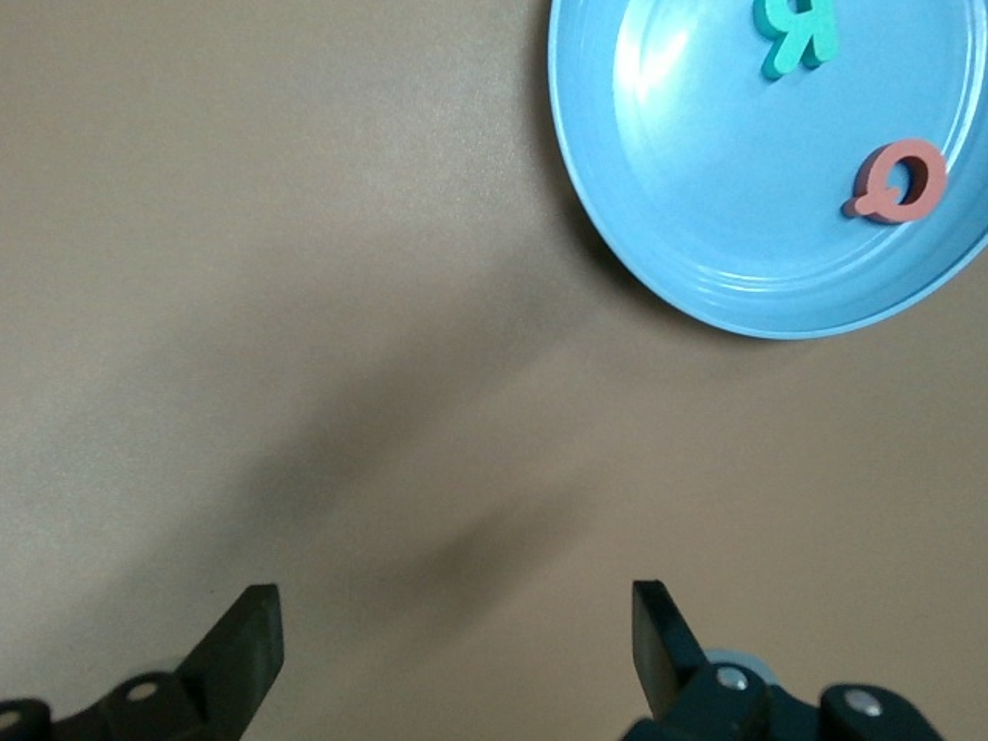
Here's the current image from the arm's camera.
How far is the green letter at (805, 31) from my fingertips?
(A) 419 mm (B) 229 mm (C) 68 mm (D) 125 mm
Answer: B
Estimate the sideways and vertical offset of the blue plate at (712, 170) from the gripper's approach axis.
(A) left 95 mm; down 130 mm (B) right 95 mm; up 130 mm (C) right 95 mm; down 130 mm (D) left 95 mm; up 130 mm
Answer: B
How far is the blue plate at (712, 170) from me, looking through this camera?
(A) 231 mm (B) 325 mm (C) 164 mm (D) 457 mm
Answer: A
